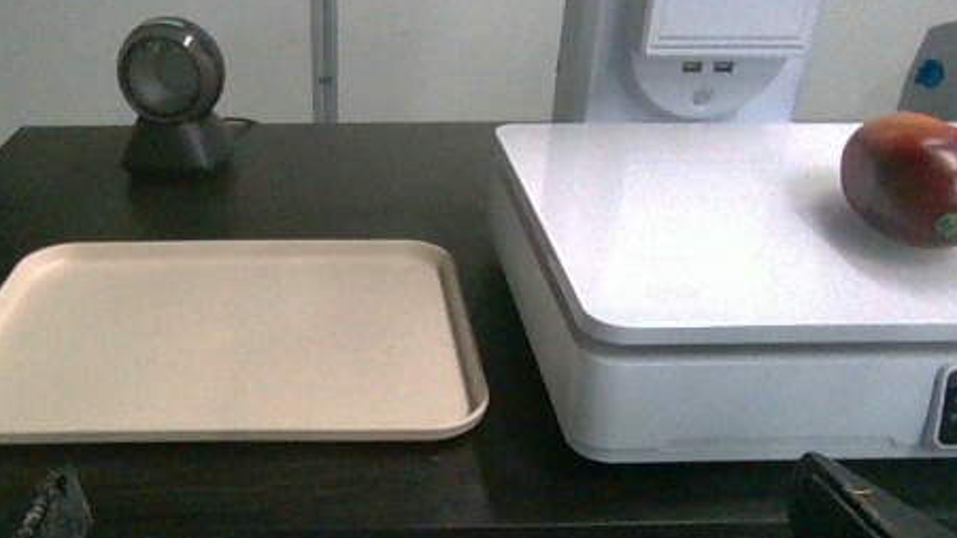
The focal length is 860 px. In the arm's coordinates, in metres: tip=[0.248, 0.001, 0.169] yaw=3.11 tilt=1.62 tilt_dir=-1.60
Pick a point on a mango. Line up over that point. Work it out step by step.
Mango: at (926, 179)
Spot straight below the gripper: below the picture
Gap right in the picture ≈ 0.262 m
Gap up in the picture ≈ 0.302 m
Picture right, in the arm's axes = (cos(yaw), sin(yaw)) = (cos(3.11), sin(3.11)) = (-1.000, 0.032)
Picture up, in the arm's axes = (-sin(yaw), cos(yaw)) = (-0.032, -1.000)
Move = gap right * picture right + gap up * picture up = 0.262 * (-1.000, 0.032) + 0.302 * (-0.032, -1.000) = (-0.272, -0.294) m
New position = tip + move = (0.248, 0.001) + (-0.272, -0.294) = (-0.024, -0.293) m
Distance to move = sqrt((-0.272)^2 + (-0.294)^2) = 0.401 m
Already lined up (within 0.02 m)? 0.401 >= 0.02, so no
